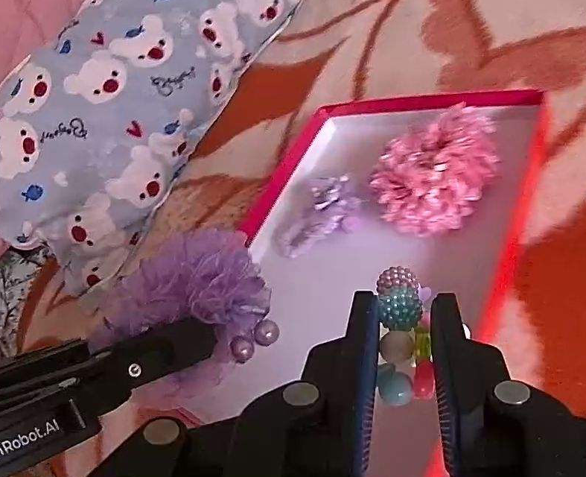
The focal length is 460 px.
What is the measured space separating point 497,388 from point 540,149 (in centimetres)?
23.5

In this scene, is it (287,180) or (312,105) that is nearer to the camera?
(287,180)

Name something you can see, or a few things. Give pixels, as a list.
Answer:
- beaded bracelet (400, 310)

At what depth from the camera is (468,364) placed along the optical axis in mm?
86

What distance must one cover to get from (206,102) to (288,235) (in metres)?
0.276

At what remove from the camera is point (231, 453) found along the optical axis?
0.071 meters

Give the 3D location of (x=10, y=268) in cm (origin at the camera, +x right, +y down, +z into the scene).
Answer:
(-49.7, 6.5, 69.0)

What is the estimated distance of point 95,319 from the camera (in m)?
0.489

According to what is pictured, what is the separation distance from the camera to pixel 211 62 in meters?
0.539

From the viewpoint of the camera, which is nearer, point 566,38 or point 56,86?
point 566,38

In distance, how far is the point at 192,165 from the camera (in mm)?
556

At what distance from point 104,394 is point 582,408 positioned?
213mm

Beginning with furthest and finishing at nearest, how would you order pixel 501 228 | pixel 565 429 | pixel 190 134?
pixel 190 134, pixel 501 228, pixel 565 429

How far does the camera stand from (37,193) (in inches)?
18.74

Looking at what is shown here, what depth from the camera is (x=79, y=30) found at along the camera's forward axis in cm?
49.0

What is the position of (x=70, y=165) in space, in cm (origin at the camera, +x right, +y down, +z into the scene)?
(-25.7, -7.3, 47.5)

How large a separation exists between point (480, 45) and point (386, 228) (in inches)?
7.68

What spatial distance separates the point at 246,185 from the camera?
0.464 meters
